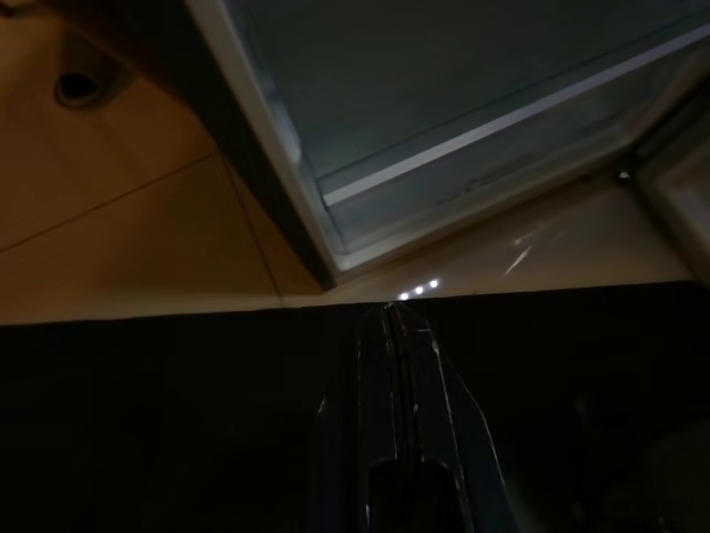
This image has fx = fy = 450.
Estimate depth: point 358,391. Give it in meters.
About 0.079 meters.
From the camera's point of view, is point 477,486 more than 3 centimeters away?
Yep.
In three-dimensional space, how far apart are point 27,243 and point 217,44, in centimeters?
About 78.3 centimeters.
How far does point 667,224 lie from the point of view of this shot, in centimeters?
About 61.2 centimeters.
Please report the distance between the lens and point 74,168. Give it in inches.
About 32.2 inches.
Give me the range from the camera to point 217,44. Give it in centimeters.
About 23.7 centimeters.
